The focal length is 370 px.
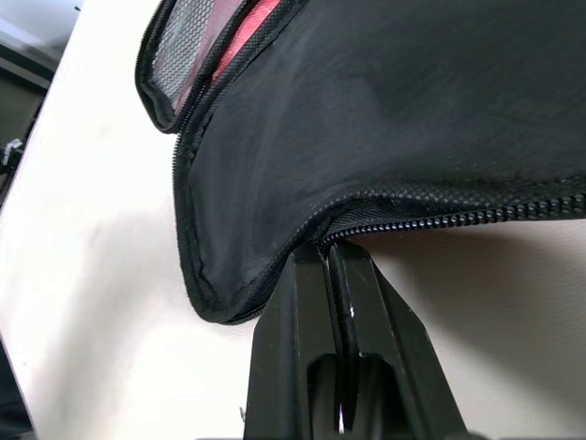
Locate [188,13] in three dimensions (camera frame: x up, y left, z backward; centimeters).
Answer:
(11.0, 5.5, -19.4)

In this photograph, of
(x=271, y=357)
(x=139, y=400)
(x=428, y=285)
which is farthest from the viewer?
(x=139, y=400)

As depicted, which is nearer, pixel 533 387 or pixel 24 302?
pixel 533 387

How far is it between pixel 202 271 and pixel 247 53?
0.100 metres

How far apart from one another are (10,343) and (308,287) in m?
0.364

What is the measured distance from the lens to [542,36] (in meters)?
0.091

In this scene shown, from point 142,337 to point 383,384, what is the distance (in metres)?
0.162

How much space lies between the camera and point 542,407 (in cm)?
8.4

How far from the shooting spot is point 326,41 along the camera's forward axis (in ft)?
0.423

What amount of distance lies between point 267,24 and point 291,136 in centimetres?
6.6

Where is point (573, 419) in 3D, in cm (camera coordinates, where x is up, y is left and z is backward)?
(-4.3, -6.1, -8.0)

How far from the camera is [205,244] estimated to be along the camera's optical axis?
6.07 inches

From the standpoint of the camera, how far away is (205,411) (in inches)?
5.85

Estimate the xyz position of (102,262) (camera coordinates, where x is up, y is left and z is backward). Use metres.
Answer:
(-0.028, 0.127, -0.244)

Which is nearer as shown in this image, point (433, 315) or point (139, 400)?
point (433, 315)

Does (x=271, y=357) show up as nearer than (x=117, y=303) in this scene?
Yes

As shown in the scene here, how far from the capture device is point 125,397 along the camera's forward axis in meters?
0.187

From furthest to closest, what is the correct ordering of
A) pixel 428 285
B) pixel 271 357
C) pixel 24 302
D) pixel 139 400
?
pixel 24 302 > pixel 139 400 > pixel 428 285 > pixel 271 357

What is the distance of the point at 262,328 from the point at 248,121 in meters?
0.108

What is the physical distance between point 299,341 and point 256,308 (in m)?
0.063

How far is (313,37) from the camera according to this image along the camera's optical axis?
0.137m

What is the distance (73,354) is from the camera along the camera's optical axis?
0.235 metres

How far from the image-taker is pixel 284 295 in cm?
7.4
